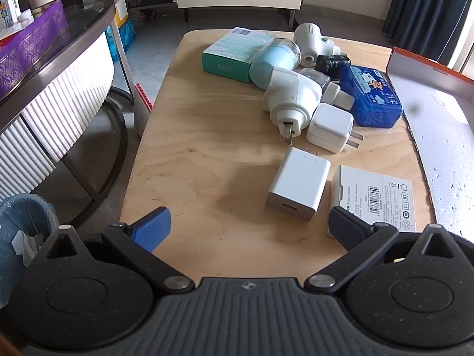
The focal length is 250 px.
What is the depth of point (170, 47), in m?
1.059
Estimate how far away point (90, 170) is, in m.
0.619
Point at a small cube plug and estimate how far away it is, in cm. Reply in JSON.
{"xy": [329, 127], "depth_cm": 22.2}
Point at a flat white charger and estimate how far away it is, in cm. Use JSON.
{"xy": [298, 183], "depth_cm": 18.5}
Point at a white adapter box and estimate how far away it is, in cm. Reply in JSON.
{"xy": [372, 196], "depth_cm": 17.9}
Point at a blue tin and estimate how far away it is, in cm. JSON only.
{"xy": [372, 96], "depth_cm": 25.0}
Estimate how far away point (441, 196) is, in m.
0.206
